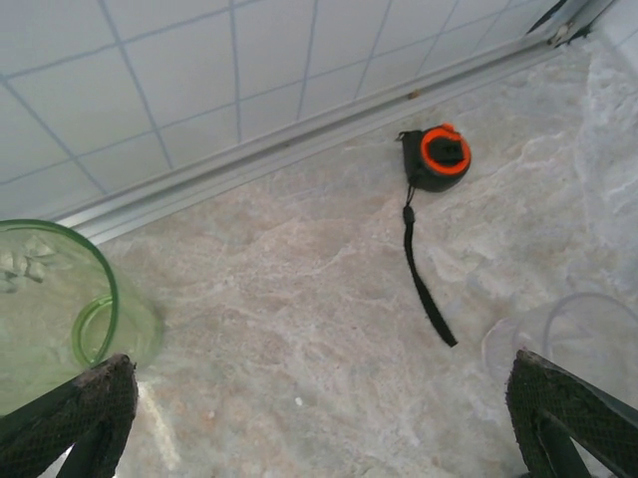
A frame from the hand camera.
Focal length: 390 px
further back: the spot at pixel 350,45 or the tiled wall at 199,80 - the spot at pixel 350,45
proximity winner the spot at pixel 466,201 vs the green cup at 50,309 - the green cup at 50,309
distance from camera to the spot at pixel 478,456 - 0.304m
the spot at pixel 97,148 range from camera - 0.292m
